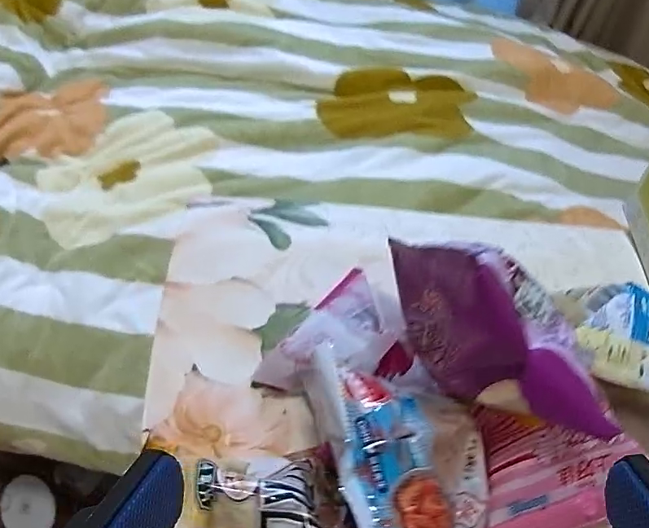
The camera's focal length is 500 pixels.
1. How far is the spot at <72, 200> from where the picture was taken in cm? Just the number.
65.2
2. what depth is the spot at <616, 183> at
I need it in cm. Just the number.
80.1
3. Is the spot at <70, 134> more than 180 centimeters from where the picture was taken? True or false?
false
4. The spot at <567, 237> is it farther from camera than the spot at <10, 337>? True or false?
false
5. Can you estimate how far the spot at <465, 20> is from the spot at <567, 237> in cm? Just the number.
84.6
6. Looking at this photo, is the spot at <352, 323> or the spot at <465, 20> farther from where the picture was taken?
spot at <465, 20>
